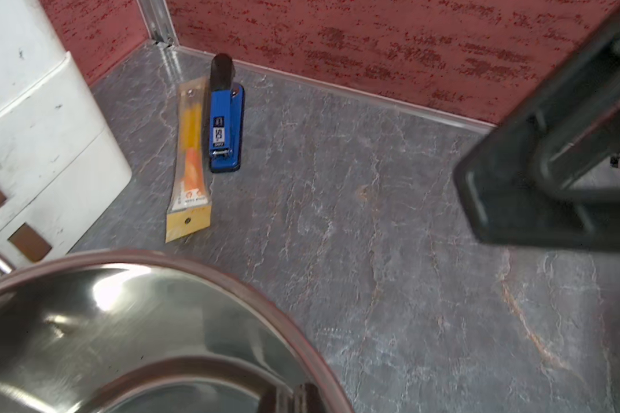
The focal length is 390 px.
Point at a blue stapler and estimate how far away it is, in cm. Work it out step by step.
Location: (227, 94)
Endpoints: (224, 171), (228, 55)
Size in the image = sqrt((228 - 224)^2 + (171 - 55)^2) = 116 px
True size: about 15.0 cm
Depth = focal length * true size / size in the image = 390 * 15.0 / 116 = 50.4 cm
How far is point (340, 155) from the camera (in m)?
0.471
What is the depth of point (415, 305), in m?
0.351
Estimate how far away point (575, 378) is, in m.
0.305
